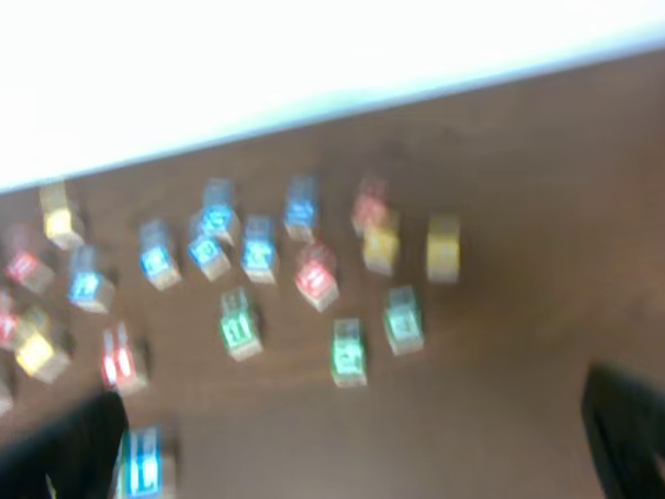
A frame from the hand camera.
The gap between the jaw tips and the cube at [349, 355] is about 32.1 cm.
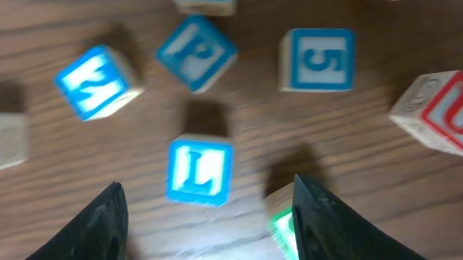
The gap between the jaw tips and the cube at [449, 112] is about 13.1 cm.
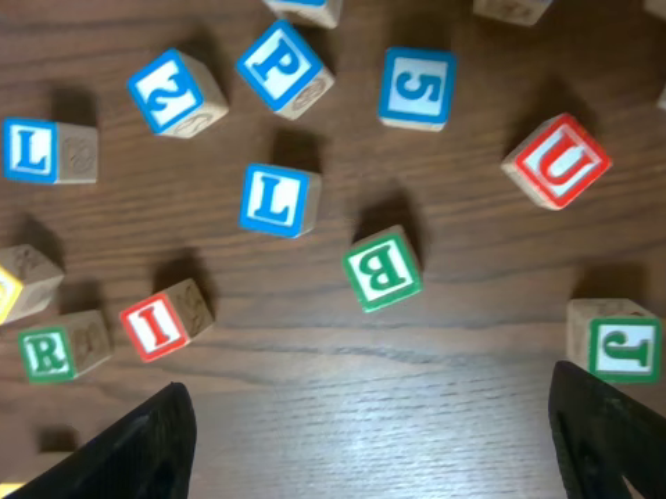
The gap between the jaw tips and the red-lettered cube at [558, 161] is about 14.6 cm.
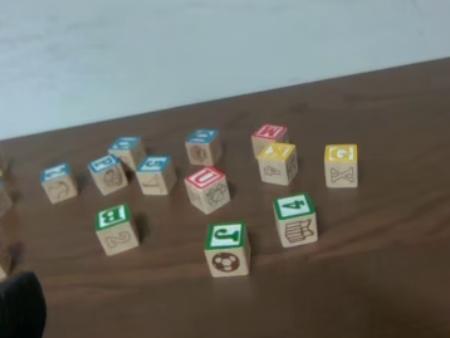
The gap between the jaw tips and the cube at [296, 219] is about 23.0 cm.
